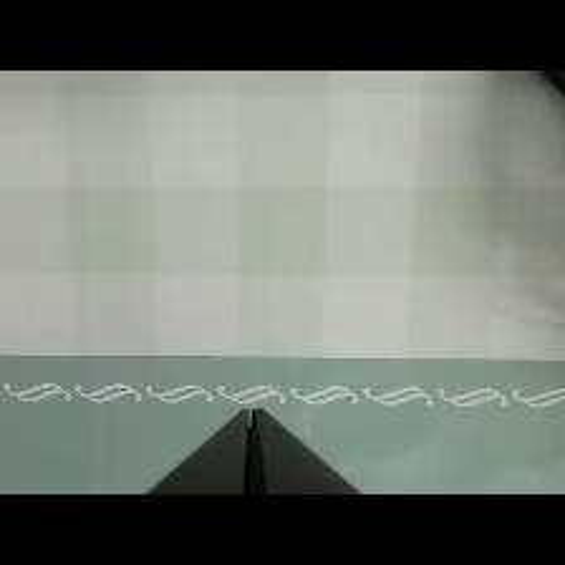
(1) Distance of the surface at column 233, row 339 from the lens?
Solution: 11.3 inches.
(2) distance camera the surface at column 190, row 379
Solution: 11.5 inches.
(3) how far is it the surface at column 288, row 172 to the surface at column 233, row 339
Solution: 3.3 inches.
(4) If I'm looking through this camera, how far away is the surface at column 213, row 430?
Solution: 11.7 inches.
(5) Depth reading at the surface at column 311, row 404?
Solution: 11.5 inches.
